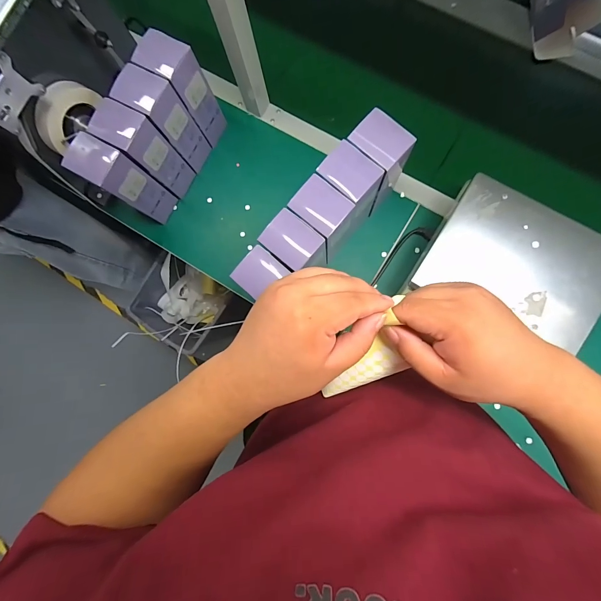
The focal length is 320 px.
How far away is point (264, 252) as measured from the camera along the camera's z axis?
46.2cm

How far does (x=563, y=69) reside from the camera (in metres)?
0.667

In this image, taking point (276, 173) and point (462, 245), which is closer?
point (462, 245)

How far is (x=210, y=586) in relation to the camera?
17.2 centimetres

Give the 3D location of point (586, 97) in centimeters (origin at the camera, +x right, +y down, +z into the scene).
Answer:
(62.6, -44.4, 69.3)

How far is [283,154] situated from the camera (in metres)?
0.678

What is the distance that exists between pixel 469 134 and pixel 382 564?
0.757 meters

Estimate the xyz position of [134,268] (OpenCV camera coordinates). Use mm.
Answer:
(-555, -108, 1061)

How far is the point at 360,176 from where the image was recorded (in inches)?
18.55

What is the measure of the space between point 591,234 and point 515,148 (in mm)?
266

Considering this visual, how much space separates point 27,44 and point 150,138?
0.835 feet

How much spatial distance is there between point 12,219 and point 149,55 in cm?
44.1

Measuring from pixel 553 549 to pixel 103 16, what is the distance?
2.843 feet

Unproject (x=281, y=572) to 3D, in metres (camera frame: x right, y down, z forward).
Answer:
(-0.011, 0.151, 0.176)

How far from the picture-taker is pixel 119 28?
59.8 cm

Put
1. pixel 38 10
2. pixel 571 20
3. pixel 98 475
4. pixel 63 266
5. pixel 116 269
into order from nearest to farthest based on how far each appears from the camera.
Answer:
pixel 98 475 → pixel 38 10 → pixel 571 20 → pixel 63 266 → pixel 116 269

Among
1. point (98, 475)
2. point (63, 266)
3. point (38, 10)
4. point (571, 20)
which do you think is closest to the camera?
point (98, 475)

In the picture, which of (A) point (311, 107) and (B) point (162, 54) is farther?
(A) point (311, 107)

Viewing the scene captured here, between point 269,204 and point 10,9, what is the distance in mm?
439

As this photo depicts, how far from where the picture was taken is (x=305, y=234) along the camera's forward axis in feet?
1.525

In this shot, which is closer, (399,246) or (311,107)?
(399,246)

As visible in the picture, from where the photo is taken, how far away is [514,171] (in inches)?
26.64

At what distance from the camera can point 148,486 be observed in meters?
0.263
